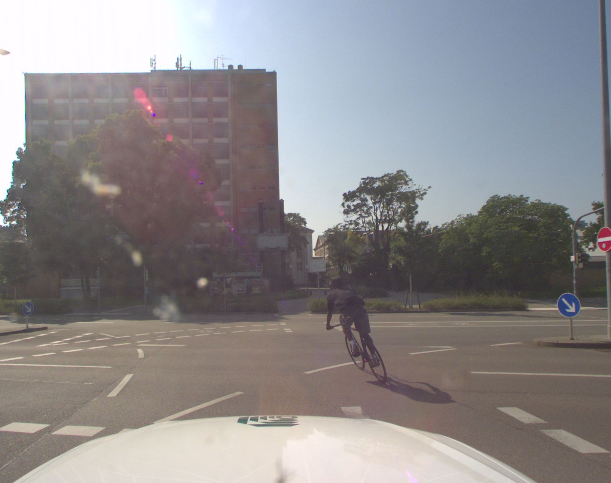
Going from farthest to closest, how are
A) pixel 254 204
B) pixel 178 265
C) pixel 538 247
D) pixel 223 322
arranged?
1. pixel 254 204
2. pixel 178 265
3. pixel 538 247
4. pixel 223 322

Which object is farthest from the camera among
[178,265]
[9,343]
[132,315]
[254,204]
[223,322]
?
[254,204]

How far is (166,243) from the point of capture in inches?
1368

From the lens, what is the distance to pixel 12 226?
3373cm

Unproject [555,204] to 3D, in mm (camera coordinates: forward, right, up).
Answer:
(28357, 17136, 2398)

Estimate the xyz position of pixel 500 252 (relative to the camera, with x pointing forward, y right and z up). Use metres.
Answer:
(28.89, 13.99, -0.94)

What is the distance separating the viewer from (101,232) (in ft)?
105

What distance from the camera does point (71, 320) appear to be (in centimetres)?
1982

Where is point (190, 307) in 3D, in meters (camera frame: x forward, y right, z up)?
(24.11, -7.97, -4.46)

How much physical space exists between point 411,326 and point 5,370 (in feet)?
41.3

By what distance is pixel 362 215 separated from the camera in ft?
190

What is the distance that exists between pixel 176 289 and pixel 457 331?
3654cm

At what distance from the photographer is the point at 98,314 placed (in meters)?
24.6

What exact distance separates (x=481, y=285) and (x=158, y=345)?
37.5 m

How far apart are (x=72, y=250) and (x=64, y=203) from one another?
5500mm

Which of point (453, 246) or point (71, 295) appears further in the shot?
point (71, 295)

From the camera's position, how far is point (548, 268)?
36.5 metres

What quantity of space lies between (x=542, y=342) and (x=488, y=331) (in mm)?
2929

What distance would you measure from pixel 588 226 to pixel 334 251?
3191cm

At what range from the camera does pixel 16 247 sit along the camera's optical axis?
92.2 feet

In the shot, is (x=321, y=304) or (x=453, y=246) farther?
(x=453, y=246)

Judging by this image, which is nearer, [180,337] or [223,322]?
[180,337]

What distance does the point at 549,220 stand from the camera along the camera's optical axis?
88.2ft
